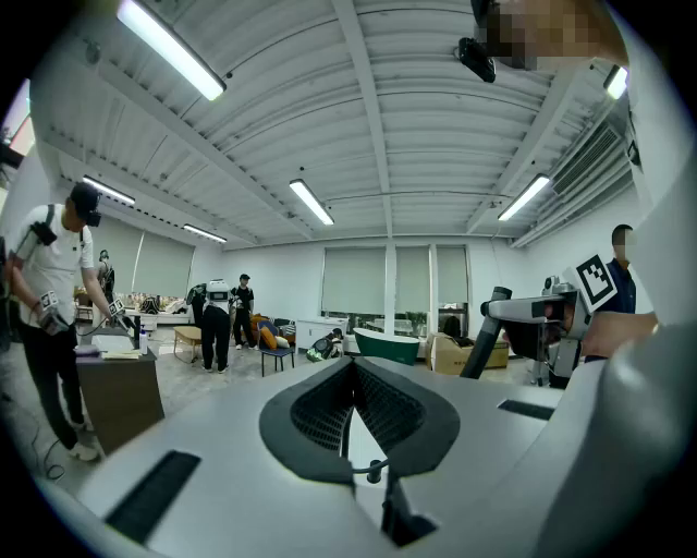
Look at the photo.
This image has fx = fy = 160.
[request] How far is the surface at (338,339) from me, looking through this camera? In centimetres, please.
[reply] Approximately 267.2cm.
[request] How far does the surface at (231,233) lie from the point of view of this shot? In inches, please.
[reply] Roughly 141.5in.
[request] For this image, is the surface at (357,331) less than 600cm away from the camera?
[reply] Yes.
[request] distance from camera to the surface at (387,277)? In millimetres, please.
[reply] About 3610mm from the camera.
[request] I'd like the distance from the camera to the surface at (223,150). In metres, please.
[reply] It's about 1.448m away.
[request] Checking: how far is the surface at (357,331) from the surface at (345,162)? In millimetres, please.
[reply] Approximately 2716mm.
